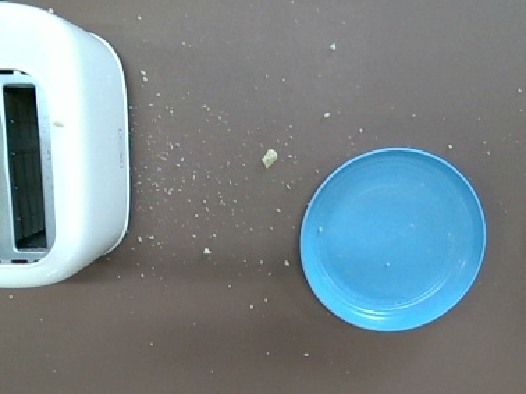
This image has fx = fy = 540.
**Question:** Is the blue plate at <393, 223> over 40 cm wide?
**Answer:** No.

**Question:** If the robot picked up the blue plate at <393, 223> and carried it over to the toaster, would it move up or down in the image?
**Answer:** Up.

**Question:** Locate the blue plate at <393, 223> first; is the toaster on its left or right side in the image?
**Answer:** Left.

